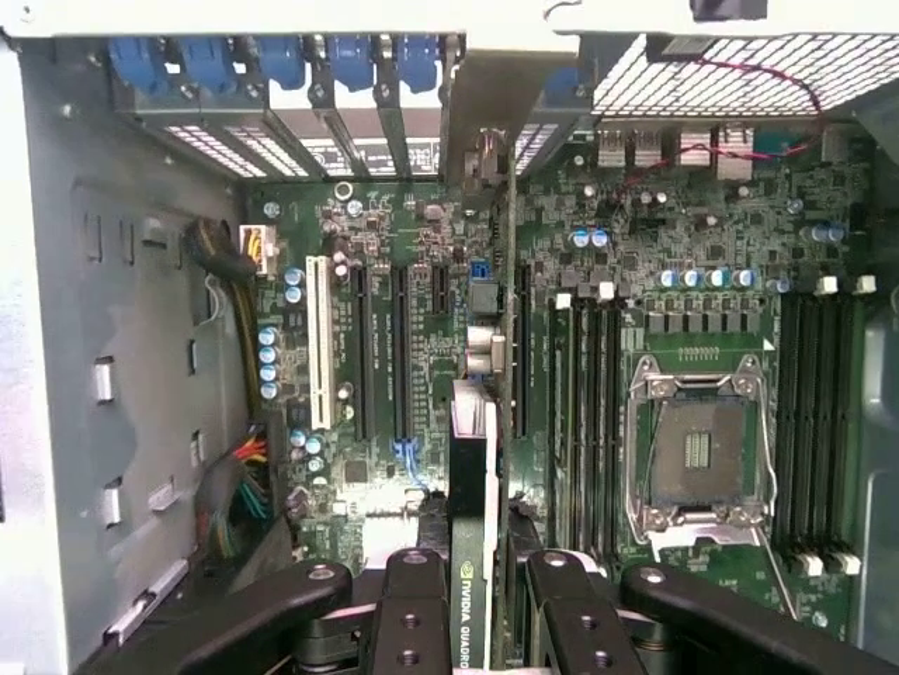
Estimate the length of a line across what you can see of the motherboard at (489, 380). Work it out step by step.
Real span ≈ 31.2 cm
Edge pixels: (260, 374), (853, 390)
Span in the image = √((853 − 260)² + (390 − 374)²) = 593 px
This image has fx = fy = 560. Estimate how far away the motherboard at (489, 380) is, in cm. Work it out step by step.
Distance = focal length × real span ÷ span in the image = 560 × 31.2 ÷ 593 = 29.5 cm
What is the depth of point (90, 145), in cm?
16.0
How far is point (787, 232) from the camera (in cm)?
28.8
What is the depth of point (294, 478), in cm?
29.1
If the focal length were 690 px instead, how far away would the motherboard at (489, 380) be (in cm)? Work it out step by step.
Distance = focal length × real span ÷ span in the image = 690 × 31.2 ÷ 593 = 36.3 cm
